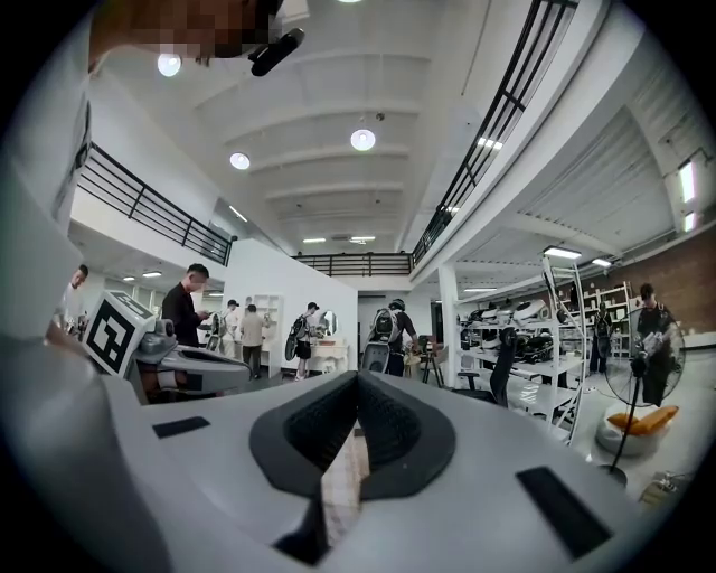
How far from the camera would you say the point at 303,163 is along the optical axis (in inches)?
180.31

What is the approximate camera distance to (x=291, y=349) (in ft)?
10.490

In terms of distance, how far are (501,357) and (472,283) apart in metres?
4.583

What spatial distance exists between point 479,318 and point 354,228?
6994 mm

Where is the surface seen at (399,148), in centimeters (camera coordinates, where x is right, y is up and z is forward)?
(124.0, 418.7, 413.0)

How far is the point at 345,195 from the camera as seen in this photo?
19.583 ft

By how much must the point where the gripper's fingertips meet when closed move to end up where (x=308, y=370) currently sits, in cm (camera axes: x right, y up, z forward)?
(-114.7, -184.9, 347.6)

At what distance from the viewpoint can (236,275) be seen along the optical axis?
13.338 feet

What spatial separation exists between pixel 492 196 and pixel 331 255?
499.7 cm

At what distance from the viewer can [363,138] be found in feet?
9.264

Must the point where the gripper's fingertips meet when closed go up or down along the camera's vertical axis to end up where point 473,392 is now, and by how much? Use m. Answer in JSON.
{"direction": "down", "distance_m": 0.851}

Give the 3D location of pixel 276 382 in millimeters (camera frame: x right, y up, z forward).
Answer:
(-1617, -1864, 2919)

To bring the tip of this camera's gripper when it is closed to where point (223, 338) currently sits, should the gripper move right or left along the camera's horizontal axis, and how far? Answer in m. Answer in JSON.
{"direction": "left", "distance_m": 2.778}

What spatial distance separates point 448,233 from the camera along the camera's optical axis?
8.428 feet

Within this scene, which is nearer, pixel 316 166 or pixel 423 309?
pixel 316 166

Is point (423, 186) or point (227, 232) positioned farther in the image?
point (227, 232)

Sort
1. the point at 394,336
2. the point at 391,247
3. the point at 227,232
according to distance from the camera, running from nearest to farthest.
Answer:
1. the point at 394,336
2. the point at 227,232
3. the point at 391,247

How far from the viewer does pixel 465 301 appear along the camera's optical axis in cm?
244.2

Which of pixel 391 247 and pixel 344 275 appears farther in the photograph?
pixel 391 247

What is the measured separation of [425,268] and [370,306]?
8.516 ft

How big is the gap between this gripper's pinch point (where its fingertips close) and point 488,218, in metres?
2.353

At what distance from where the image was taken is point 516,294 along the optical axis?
1.918 m

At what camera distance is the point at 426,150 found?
3549 millimetres

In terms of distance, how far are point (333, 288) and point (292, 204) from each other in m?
4.598

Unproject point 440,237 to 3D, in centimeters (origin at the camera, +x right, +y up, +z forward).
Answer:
(151.7, 93.7, 289.1)

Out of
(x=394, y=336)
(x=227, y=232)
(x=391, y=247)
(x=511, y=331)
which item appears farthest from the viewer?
(x=391, y=247)

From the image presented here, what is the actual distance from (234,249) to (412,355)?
5.406 m
